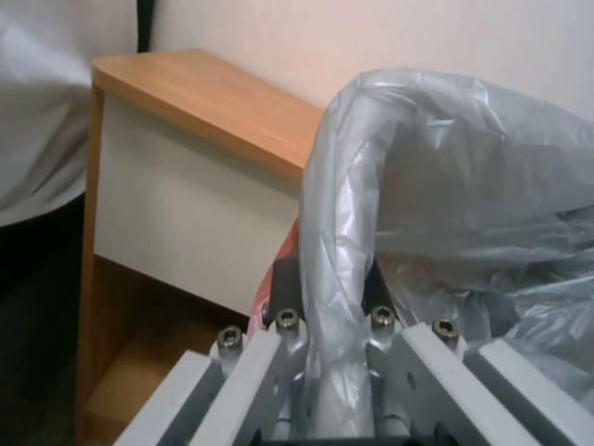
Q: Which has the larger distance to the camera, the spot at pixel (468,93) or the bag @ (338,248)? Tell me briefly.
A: The spot at pixel (468,93) is more distant.
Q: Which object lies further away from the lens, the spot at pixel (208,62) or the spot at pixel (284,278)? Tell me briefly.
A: The spot at pixel (208,62) is deeper.
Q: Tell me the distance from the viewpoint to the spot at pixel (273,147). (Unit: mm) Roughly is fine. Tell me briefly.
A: Roughly 314 mm from the viewpoint.
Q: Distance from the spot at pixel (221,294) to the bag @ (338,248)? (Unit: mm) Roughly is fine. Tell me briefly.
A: It's about 283 mm.
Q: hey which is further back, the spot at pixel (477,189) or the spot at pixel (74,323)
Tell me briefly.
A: The spot at pixel (74,323) is more distant.
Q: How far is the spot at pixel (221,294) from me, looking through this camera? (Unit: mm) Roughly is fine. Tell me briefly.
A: The spot at pixel (221,294) sits about 368 mm away.
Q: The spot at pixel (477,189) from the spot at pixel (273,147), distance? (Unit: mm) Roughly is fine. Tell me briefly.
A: About 198 mm.
